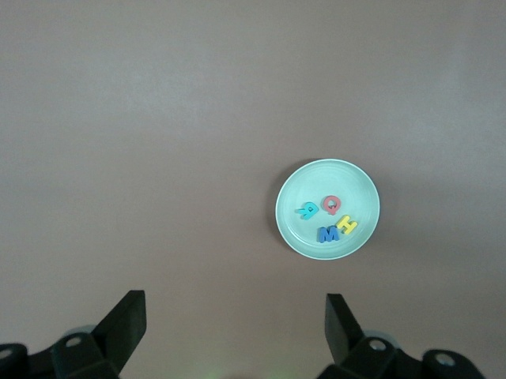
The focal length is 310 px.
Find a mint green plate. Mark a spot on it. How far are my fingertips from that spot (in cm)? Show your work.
Where the fingertips would meet: at (236, 308), depth ≈ 16.4 cm
Mint green plate: at (324, 178), depth ≈ 59.1 cm
Forward = object depth − fingertip depth = 59.1 − 16.4 = 42.7 cm
Right of the fingertips ≈ 14.3 cm
Down from the fingertips ≈ -9.1 cm
Straight-line distance = √(forward² + right² + down²) = √(42.7² + 14.3² + (-9.1)²) = 45.9 cm
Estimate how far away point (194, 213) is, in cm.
61.2
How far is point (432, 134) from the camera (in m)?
0.580
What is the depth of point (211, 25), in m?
0.542
